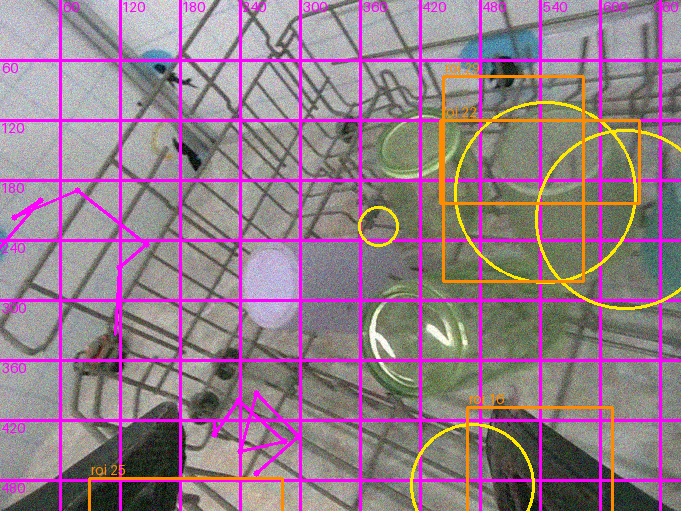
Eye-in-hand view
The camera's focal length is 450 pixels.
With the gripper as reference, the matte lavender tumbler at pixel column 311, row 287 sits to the left.
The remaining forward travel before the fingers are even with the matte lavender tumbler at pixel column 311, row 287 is 192 mm.
